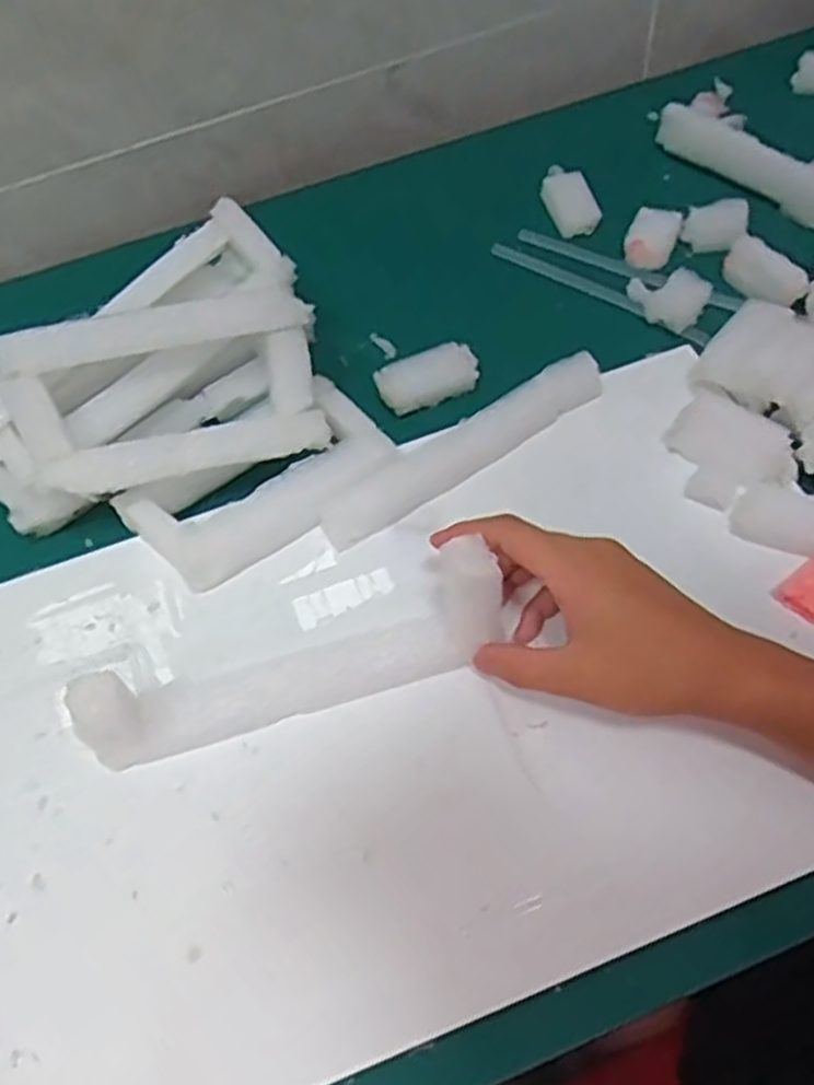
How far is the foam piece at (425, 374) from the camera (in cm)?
54.1
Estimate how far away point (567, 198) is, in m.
0.613
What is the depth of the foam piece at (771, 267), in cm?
55.9
